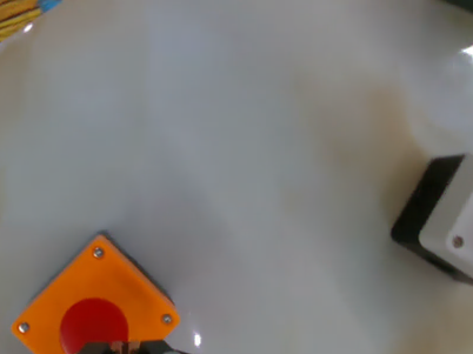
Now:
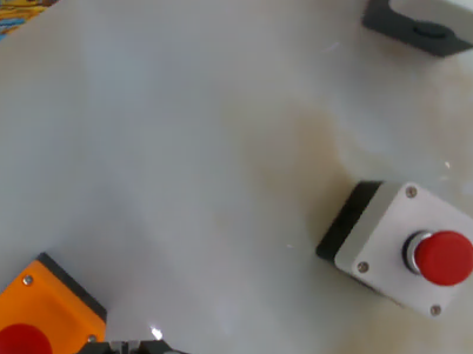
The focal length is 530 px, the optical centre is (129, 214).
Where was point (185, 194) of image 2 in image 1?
[252, 171]
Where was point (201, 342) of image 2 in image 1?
[268, 331]
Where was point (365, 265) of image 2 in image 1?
[459, 239]
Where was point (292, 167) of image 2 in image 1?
[364, 143]
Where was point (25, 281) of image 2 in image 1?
[95, 254]
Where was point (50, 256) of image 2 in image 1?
[109, 235]
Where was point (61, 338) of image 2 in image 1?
[138, 315]
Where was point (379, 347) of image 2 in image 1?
[454, 336]
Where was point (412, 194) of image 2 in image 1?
out of view
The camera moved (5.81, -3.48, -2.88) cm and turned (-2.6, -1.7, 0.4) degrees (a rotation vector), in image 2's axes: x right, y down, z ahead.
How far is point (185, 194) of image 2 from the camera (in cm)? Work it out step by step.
Match in image 1: (252, 171)
Lens distortion: small
With the camera's turn undone = (252, 171) rotated by (2.6, 1.7, -0.4) degrees = (269, 145)
Parallax in x = 269 − 185 = 84 px
Pixels from centre = 269 − 129 = 140 px
Depth = (focal length × move right − pixels from centre × move ahead) ÷ parallax = (530 × 5.81 − 140 × (-2.88)) ÷ 84 = (3079.3 − (-403.2)) ÷ 84 = 3482.5 ÷ 84 = 41.5 cm
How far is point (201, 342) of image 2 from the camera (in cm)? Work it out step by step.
Match in image 1: (268, 331)
Lens distortion: small
With the camera's turn undone = (268, 331) rotated by (2.6, 1.7, -0.4) degrees = (284, 306)
Parallax in x = 284 − 201 = 83 px
Pixels from centre = 284 − 129 = 155 px
Depth = (focal length × move right − pixels from centre × move ahead) ÷ parallax = (530 × 5.81 − 155 × (-2.88)) ÷ 83 = (3079.3 − (-446.4)) ÷ 83 = 3525.7 ÷ 83 = 42.5 cm
